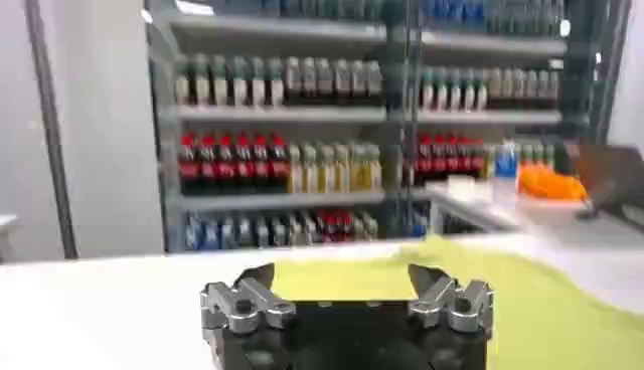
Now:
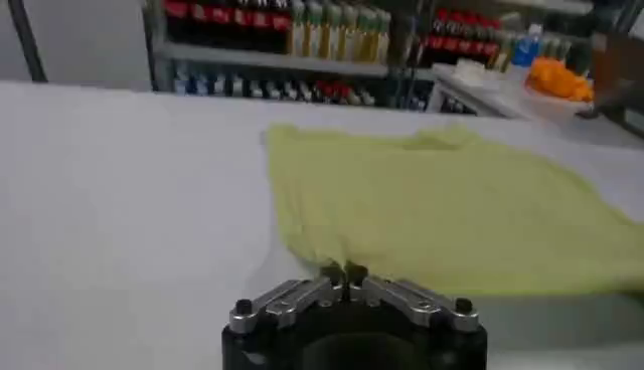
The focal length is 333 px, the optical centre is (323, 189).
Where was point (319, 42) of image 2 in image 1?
[317, 180]
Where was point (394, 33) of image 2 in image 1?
[385, 162]
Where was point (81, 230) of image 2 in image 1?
out of view
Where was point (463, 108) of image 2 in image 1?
[463, 221]
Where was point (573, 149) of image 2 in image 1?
[578, 257]
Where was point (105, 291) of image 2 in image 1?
out of view
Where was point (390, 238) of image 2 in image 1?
out of view
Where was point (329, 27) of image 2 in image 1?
[324, 165]
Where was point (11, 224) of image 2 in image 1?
out of view
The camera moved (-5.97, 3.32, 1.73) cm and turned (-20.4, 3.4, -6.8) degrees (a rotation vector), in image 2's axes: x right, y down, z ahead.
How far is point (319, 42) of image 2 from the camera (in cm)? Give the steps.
Same point in image 1: (317, 180)
Lens distortion: small
Corrected for the turn = (317, 180) rotated by (20.4, -3.4, 6.8) degrees = (304, 53)
Shift in x = 304 − 319 = -15 px
Pixels from centre = 304 − 323 = -19 px
Depth = (focal length × move right − pixels from centre × move ahead) ÷ shift = (333 × (-5.97) − (-19) × 1.73) ÷ (-15) = (-1988.01 − (-32.87)) ÷ (-15) = -1955.14 ÷ (-15) = 130.3 cm
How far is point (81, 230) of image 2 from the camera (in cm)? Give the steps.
Same point in image 1: out of view, so can't triangulate
Depth ≈ 30.8 cm
